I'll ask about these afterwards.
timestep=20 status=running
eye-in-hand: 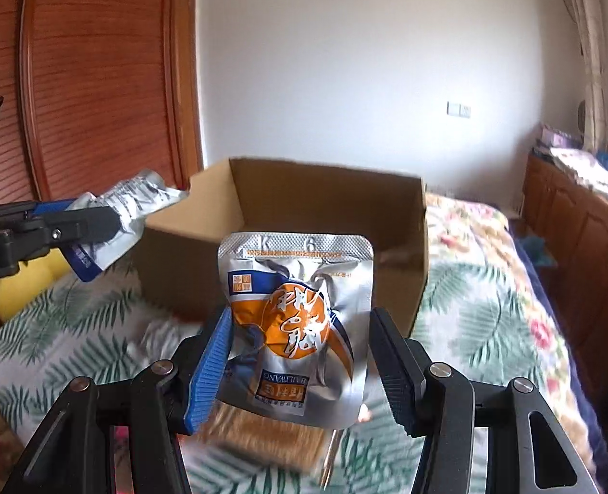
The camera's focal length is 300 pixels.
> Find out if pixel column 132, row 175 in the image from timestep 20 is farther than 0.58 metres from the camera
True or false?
true
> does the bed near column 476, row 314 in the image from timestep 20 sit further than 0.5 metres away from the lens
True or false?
false
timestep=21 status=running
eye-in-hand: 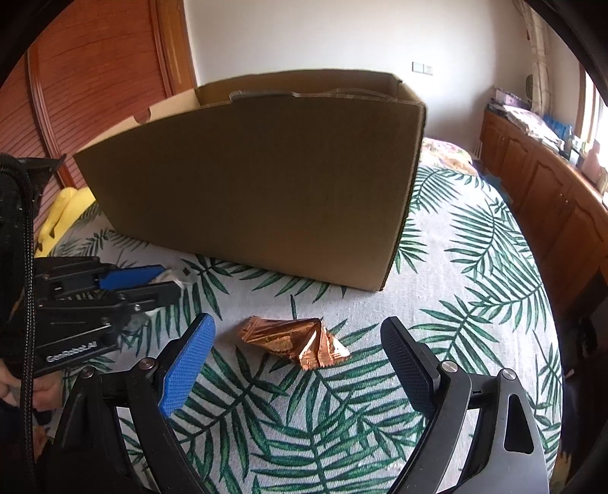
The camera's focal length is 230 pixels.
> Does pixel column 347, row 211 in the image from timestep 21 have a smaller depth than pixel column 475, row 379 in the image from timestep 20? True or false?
true
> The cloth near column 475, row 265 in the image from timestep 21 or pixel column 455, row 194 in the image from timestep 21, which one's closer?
the cloth near column 475, row 265 in the image from timestep 21
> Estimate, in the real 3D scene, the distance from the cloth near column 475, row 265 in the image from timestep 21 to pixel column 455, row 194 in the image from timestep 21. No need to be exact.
approx. 0.1 metres
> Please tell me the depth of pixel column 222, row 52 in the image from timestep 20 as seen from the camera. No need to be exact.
approx. 1.8 metres
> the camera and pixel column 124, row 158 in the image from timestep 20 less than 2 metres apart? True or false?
true
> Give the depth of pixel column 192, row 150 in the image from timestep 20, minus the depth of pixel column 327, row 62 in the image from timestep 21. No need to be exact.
0.7 metres
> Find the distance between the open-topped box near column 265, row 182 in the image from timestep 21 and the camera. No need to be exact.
approx. 0.1 metres
